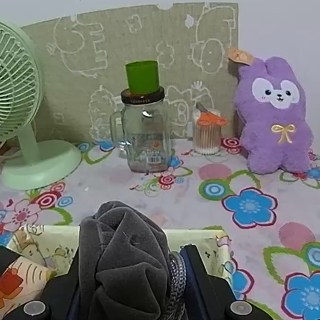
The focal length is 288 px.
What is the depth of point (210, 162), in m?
0.51
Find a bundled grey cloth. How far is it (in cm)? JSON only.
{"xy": [125, 272], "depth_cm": 8.7}
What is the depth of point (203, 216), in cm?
39.8
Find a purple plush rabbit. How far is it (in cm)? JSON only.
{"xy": [274, 119], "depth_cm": 43.5}
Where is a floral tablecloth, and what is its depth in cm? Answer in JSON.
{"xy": [279, 235], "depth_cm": 34.3}
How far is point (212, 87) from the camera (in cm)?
54.5
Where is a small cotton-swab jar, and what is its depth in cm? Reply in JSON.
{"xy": [206, 135], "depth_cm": 51.7}
